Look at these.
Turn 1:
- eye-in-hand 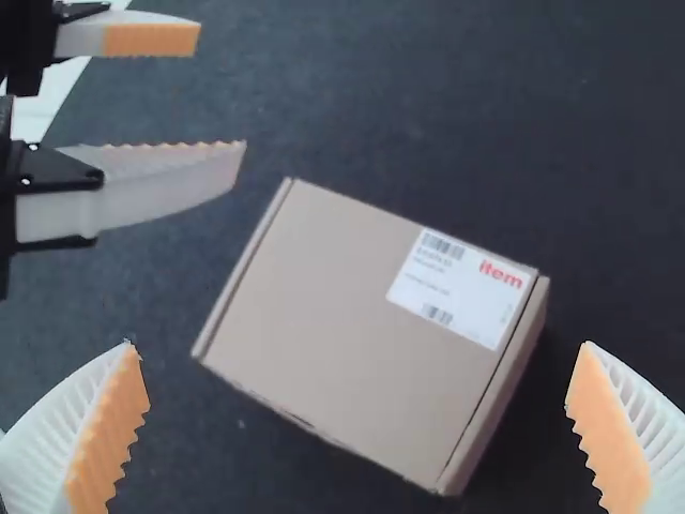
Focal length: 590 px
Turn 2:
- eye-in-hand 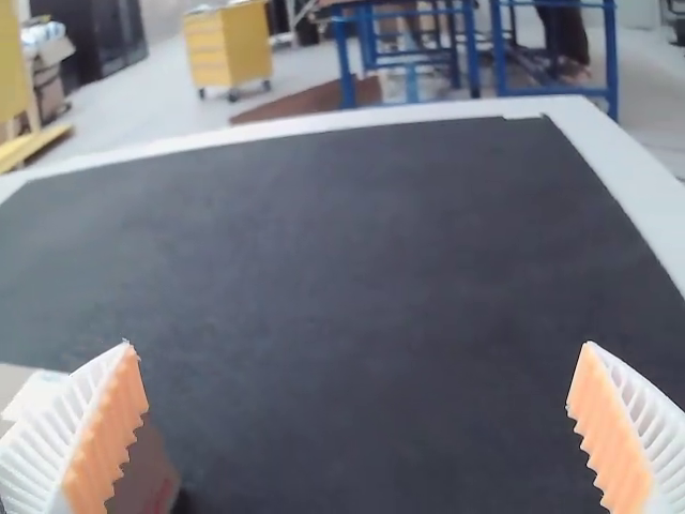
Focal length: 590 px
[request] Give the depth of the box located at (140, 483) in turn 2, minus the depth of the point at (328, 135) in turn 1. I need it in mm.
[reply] -198 mm
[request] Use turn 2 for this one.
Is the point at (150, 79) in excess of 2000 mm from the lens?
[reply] yes
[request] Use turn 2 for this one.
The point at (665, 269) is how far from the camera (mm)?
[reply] roughly 458 mm
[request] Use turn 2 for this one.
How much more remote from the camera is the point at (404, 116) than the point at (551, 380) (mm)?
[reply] roughly 597 mm
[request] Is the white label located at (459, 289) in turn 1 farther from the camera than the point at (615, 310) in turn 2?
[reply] no
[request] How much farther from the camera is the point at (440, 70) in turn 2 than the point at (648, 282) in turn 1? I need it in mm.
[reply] 3184 mm
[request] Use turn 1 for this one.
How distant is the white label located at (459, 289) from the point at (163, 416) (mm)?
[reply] roughly 263 mm
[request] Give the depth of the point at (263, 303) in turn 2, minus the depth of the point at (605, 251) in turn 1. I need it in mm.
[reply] 126 mm
